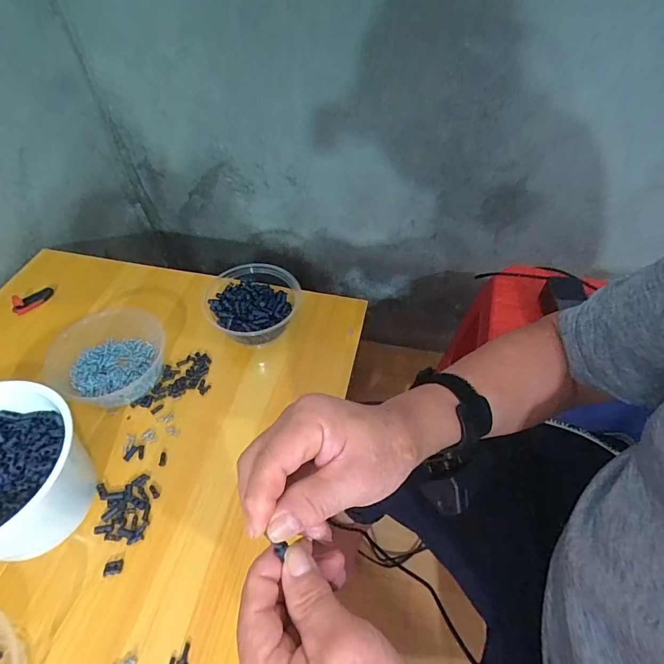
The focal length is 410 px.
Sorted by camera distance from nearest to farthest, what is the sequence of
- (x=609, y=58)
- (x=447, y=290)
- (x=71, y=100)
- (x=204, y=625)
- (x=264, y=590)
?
(x=264, y=590) → (x=204, y=625) → (x=609, y=58) → (x=71, y=100) → (x=447, y=290)

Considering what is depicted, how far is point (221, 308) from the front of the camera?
1.804 feet

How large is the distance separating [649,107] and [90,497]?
1030mm

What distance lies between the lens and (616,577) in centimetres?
26.4

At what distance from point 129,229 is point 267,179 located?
343 millimetres

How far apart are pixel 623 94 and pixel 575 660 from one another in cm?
81.0

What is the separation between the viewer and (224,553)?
422 mm

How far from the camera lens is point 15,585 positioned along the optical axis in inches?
15.87

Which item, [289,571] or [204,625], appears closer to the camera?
[289,571]

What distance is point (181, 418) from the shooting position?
0.51 metres

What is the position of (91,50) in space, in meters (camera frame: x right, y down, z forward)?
(-0.406, -0.475, 0.684)

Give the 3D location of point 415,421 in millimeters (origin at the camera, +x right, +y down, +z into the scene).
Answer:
(56, 60, 273)

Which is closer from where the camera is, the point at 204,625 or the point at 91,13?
the point at 204,625

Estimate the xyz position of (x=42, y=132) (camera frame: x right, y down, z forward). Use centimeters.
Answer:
(-48.2, -33.2, 67.6)

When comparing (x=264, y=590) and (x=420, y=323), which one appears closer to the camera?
(x=264, y=590)

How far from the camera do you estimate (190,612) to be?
0.39m

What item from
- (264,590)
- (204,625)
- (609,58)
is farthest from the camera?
(609,58)

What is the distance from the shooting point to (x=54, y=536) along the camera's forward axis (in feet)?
1.36

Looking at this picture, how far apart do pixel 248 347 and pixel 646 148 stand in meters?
0.81

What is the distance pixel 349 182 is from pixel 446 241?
0.27 metres

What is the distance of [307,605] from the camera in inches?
8.46

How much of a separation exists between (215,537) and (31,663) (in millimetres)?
179

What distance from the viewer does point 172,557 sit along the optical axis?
41.6 cm
